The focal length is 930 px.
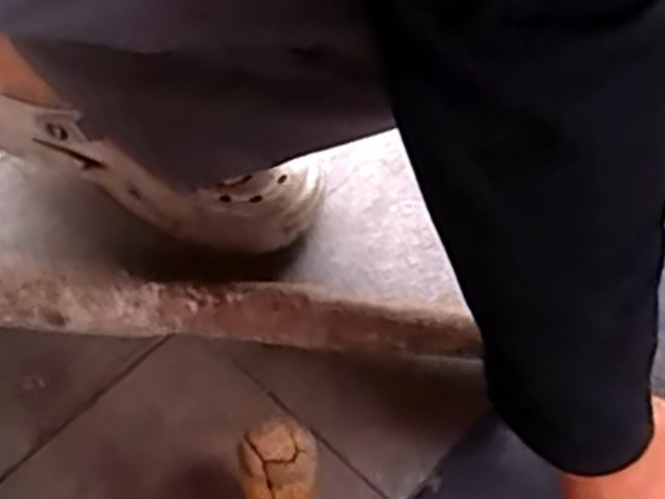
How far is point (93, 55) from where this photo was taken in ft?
1.922

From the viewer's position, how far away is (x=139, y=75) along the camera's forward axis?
576 mm

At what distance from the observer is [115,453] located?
61.1cm

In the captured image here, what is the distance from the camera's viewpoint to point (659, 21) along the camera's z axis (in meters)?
0.332

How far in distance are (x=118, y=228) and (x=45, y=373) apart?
5.12 inches

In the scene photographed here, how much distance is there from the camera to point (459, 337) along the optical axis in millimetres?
598

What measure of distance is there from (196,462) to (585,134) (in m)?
0.369

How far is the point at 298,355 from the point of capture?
0.650 m

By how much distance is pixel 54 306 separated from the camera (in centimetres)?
62.2

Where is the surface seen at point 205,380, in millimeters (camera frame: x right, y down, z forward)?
(-88, 92, 642)

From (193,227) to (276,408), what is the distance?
151mm

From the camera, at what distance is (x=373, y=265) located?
0.696 m

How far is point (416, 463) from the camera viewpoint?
24.14 inches

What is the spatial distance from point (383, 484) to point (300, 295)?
0.137m

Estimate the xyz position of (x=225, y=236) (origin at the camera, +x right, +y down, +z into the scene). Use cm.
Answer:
(-7.8, -0.8, 69.0)

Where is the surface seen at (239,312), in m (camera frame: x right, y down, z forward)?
(-0.061, 0.042, 0.614)
